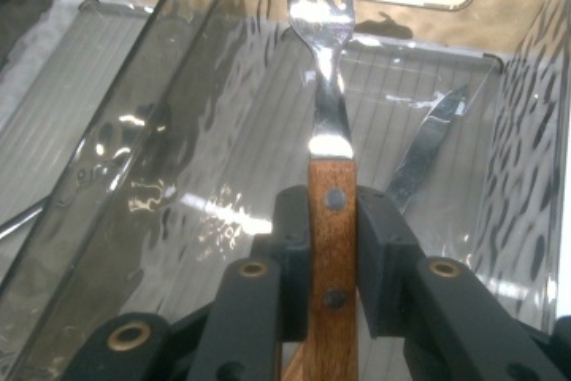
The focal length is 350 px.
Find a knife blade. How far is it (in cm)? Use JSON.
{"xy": [427, 150], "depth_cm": 20.2}
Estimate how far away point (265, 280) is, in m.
0.07
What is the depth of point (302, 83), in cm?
23.3
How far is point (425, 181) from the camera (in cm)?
19.5
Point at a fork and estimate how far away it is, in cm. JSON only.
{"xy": [332, 159], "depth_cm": 9.4}
